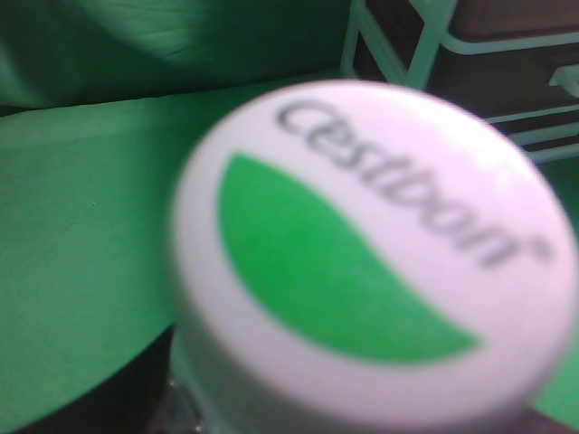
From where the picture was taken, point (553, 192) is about 21.0 inches away.
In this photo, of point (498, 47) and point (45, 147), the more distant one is point (45, 147).
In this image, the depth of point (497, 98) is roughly 17.1 inches.
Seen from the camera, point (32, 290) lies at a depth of 17.5 inches.
